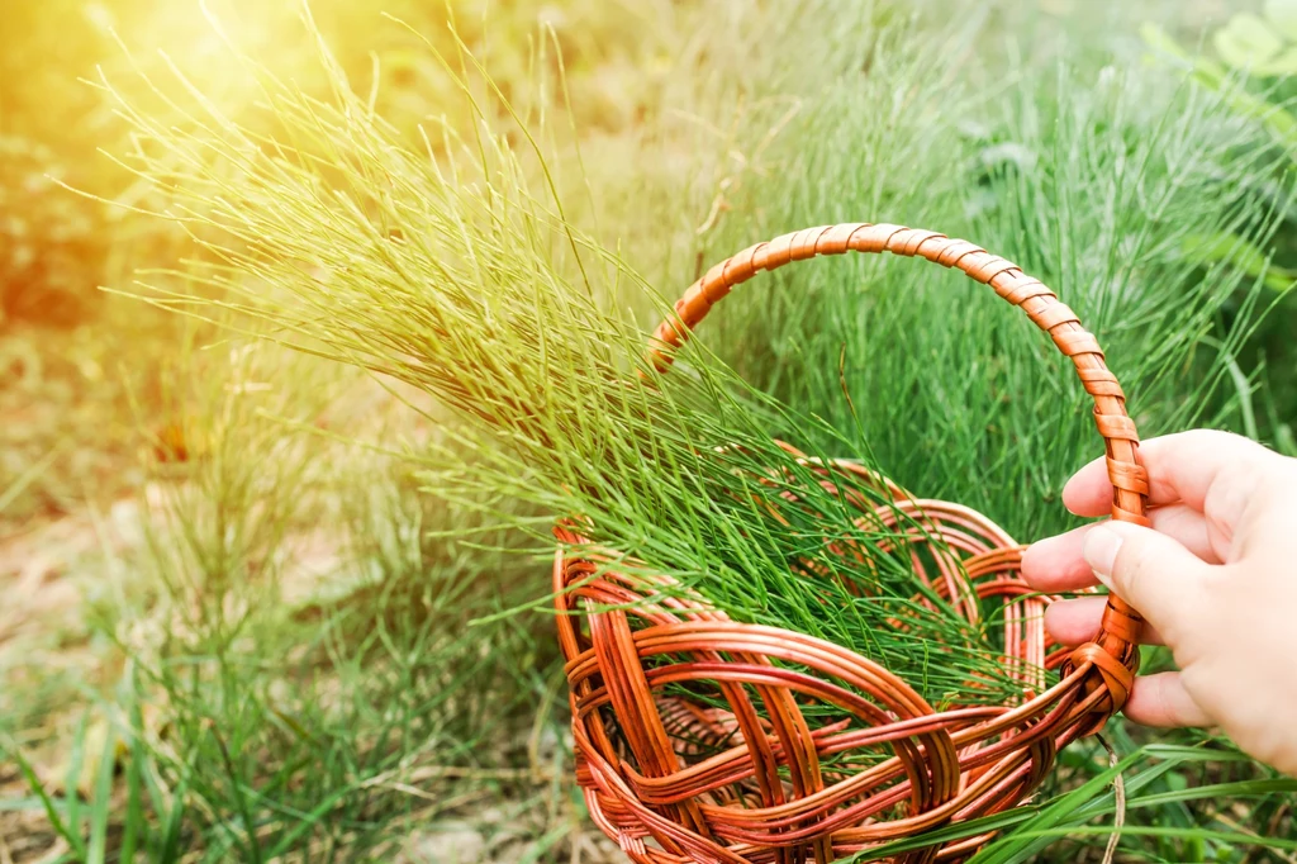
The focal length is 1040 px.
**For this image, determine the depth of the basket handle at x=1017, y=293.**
About 0.435 m

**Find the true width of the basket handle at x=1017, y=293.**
About 0.190 m

